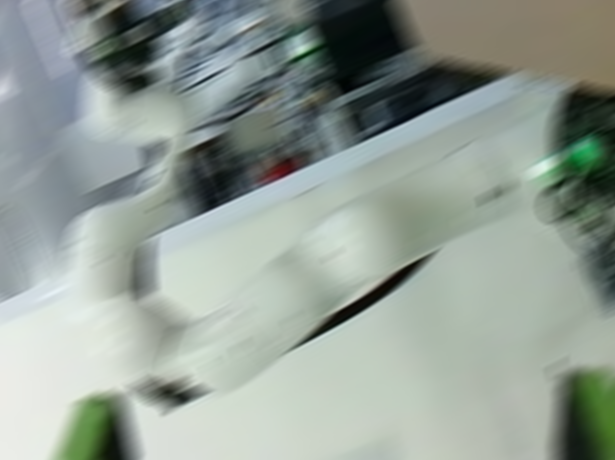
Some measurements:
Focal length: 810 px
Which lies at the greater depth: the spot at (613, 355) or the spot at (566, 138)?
spot at (613, 355)

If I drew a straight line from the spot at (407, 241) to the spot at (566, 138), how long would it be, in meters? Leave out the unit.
0.25

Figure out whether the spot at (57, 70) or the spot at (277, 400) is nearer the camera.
spot at (277, 400)

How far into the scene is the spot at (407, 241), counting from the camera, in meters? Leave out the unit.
1.05

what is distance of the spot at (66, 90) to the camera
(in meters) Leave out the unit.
6.12

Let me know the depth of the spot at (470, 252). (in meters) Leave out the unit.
2.21

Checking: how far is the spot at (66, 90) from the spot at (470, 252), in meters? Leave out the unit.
4.70

